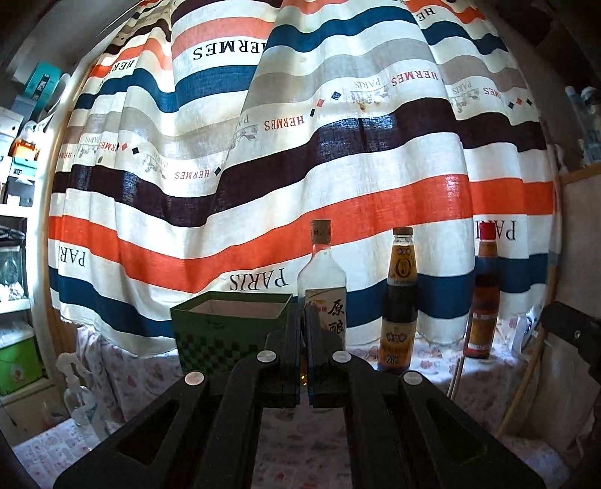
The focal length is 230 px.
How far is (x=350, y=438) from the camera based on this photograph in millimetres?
48

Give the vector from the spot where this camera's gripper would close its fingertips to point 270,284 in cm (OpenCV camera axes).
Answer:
(-5.0, 2.3, 27.0)

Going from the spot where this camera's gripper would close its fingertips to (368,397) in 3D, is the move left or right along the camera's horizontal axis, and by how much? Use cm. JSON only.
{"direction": "right", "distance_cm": 2.1}

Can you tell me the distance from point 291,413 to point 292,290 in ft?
0.687

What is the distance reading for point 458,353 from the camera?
342 millimetres

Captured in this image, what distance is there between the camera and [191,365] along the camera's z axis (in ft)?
1.012

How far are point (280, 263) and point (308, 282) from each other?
0.090 metres

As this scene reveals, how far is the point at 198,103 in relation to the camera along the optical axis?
13.90 inches

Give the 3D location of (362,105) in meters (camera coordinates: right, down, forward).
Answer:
(0.107, -0.247, 0.324)

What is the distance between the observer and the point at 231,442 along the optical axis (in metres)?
0.041

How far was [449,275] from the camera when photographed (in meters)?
0.273

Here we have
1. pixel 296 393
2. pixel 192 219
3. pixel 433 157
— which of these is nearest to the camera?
pixel 296 393

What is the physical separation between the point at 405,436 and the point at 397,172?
360mm

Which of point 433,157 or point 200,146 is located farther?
point 200,146

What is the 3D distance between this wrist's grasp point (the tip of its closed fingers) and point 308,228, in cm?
23.6

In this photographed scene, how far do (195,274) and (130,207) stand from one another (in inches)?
7.38

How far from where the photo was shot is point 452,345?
1.203ft

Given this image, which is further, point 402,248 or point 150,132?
point 150,132

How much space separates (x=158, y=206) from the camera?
0.393 metres

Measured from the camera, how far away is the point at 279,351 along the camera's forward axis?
0.084m

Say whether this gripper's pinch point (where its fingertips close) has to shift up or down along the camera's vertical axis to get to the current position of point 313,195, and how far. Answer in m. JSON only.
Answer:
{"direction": "up", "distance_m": 0.122}

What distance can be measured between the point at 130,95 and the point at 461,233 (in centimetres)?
69.2

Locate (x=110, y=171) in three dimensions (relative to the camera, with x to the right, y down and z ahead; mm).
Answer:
(-407, -173, 353)

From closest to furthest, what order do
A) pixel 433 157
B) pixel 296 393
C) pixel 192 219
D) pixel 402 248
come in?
pixel 296 393
pixel 433 157
pixel 402 248
pixel 192 219

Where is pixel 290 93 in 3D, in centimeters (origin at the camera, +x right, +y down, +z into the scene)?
(-1.6, -28.2, 34.3)

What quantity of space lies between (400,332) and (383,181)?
0.239 meters

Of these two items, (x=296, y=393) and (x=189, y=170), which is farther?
(x=189, y=170)
